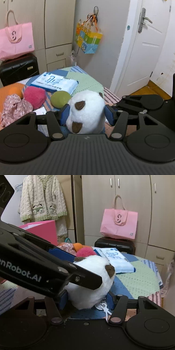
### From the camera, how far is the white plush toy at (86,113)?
13 centimetres

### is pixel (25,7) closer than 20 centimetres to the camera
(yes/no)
no

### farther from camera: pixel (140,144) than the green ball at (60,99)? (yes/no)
no

